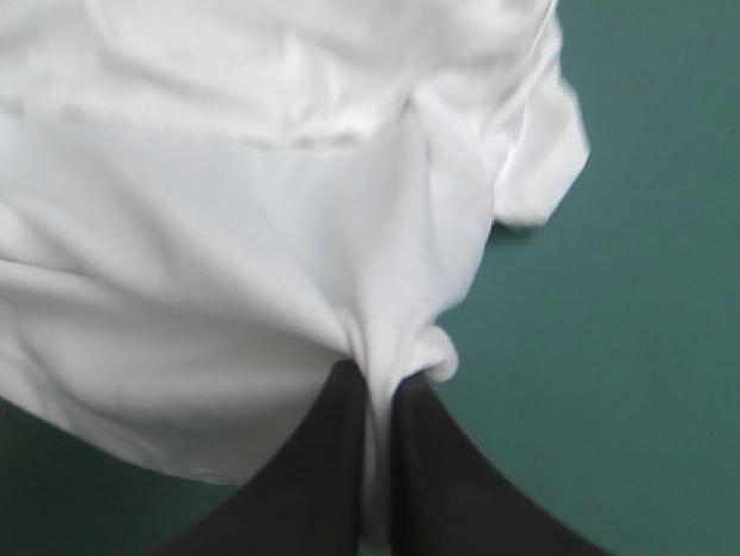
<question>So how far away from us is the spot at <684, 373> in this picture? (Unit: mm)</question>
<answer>Maybe 387 mm.</answer>
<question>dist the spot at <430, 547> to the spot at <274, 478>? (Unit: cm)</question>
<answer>roughly 2.4 cm</answer>
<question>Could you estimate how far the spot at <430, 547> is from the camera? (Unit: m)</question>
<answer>About 0.064 m.</answer>
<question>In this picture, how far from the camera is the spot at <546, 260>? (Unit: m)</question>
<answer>The camera is 0.397 m from the spot at <546, 260>.</answer>
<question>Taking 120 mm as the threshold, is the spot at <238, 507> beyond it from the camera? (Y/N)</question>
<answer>N</answer>
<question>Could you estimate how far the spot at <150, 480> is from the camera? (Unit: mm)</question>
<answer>It's roughly 342 mm from the lens.</answer>
